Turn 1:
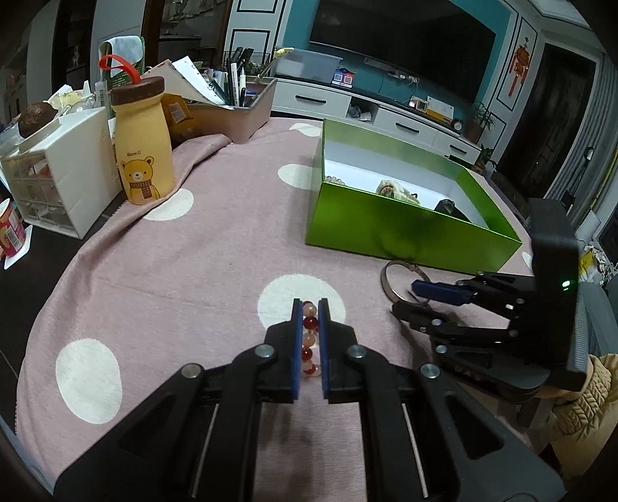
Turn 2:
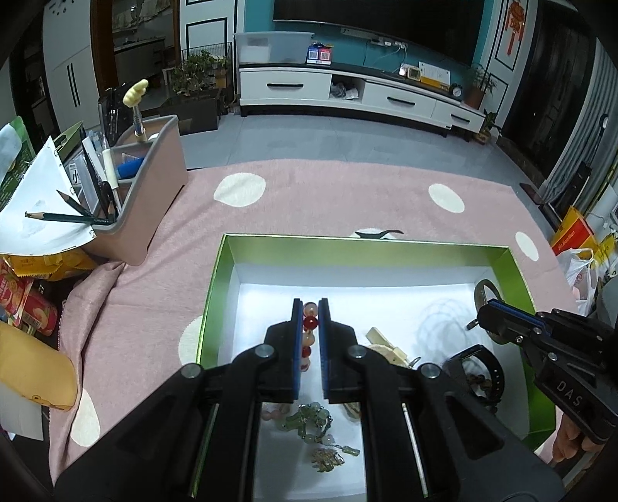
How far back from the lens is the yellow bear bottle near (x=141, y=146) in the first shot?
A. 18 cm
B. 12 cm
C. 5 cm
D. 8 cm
A
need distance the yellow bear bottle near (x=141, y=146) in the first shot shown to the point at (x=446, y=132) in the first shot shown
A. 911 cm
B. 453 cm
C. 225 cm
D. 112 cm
C
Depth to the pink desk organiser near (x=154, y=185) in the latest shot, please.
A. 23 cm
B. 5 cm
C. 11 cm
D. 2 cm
A
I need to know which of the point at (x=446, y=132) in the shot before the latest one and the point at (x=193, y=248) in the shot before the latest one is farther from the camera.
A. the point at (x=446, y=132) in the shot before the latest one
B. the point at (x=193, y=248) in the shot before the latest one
A
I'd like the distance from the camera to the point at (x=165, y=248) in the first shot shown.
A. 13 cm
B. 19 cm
B
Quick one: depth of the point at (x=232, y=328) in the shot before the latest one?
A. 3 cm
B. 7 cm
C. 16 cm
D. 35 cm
C
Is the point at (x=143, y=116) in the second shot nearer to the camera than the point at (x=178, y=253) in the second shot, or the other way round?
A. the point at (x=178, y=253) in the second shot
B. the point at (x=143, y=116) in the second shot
A
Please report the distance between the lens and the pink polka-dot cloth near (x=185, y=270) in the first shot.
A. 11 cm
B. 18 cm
B
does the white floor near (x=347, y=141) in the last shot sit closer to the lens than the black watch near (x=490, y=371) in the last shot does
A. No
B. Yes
A
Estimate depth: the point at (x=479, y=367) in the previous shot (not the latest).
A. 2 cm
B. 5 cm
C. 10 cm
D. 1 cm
C
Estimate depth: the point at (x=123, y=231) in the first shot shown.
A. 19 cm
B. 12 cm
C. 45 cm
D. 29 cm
A
